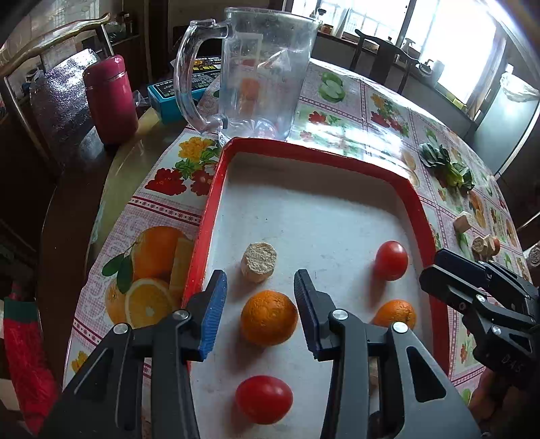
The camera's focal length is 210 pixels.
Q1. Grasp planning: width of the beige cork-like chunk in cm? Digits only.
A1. 2.2

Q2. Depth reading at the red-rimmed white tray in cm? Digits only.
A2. 18.6

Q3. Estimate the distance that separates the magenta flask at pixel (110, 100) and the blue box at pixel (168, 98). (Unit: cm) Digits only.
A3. 9.0

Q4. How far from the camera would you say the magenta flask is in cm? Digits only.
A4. 19.0

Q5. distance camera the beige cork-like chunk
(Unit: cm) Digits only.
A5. 13.3

